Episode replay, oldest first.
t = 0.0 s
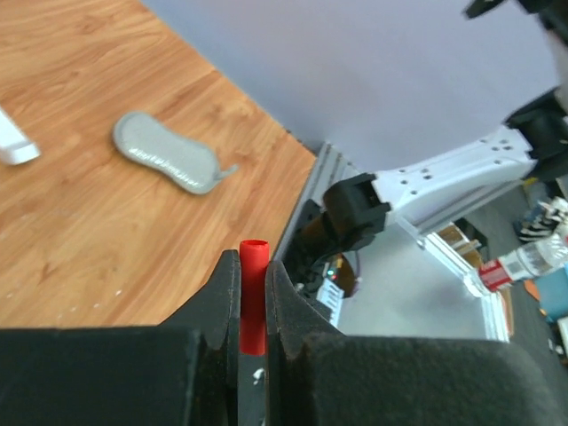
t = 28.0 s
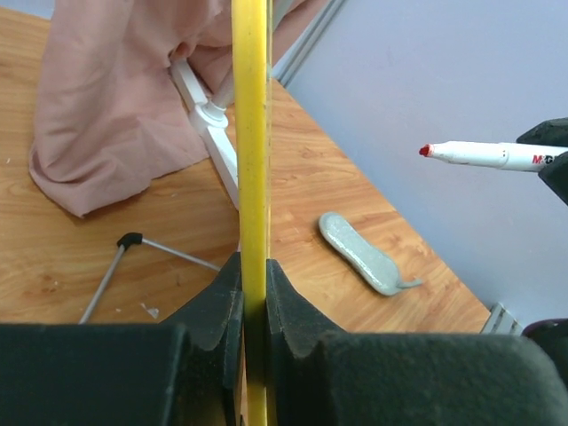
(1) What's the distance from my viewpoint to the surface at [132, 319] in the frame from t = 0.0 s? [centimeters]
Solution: 37.9 cm, roughly.
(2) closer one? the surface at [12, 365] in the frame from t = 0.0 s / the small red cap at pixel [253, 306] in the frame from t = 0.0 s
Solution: The surface at [12, 365] in the frame from t = 0.0 s is closest.
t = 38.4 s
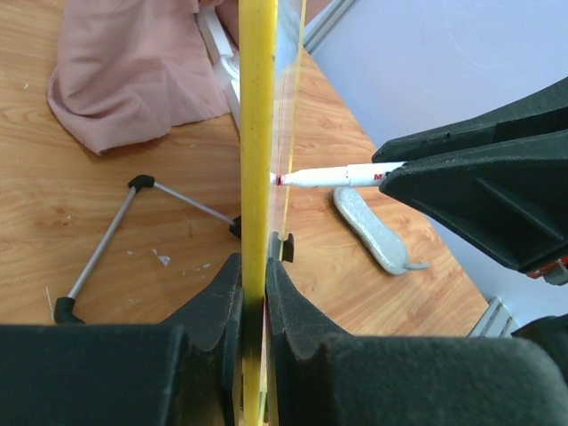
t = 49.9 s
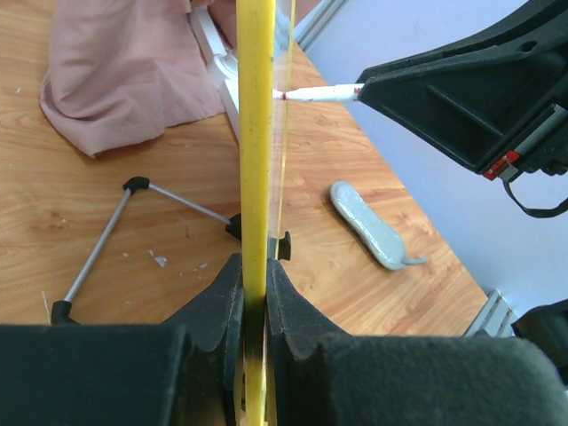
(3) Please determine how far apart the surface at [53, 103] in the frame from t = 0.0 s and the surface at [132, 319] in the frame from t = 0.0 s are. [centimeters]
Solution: It comes to 28.6 cm.
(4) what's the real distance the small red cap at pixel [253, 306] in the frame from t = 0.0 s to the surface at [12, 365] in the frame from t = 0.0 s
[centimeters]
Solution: That's roughly 9.8 cm.
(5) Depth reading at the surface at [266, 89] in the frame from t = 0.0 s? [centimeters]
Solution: It's 81.1 cm away.
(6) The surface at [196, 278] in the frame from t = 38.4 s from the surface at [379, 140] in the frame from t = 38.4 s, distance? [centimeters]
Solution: Approximately 70.2 cm.
